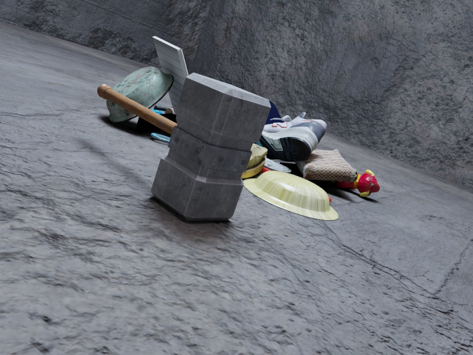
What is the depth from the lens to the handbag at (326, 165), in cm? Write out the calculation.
Edges: (298, 167), (355, 169)
Real size parallel to the image plane ≈ 13.6 cm
Size in pixels = √((355 - 298)² + (169 - 167)²) = 57 px
Focal length ≈ 450 px
Depth = focal length × real size / size in pixels = 450 × 13.6 / 57 = 107.4 cm
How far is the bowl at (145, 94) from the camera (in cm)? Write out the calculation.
Edges: (108, 115), (173, 78)
Real size parallel to the image plane ≈ 15.2 cm
Size in pixels = √((173 - 108)² + (115 - 78)²) = 75 px
Depth = focal length × real size / size in pixels = 450 × 15.2 / 75 = 91.2 cm
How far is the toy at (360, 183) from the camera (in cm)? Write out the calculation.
Edges: (337, 186), (373, 172)
Real size parallel to the image plane ≈ 9.5 cm
Size in pixels = √((373 - 337)² + (186 - 172)²) = 39 px
Depth = focal length × real size / size in pixels = 450 × 9.5 / 39 = 109.6 cm
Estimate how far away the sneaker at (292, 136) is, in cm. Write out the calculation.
Edges: (261, 134), (324, 134)
Real size parallel to the image plane ≈ 15.4 cm
Size in pixels = 324 - 261 = 63 px
Depth = focal length × real size / size in pixels = 450 × 15.4 / 63 = 110.0 cm
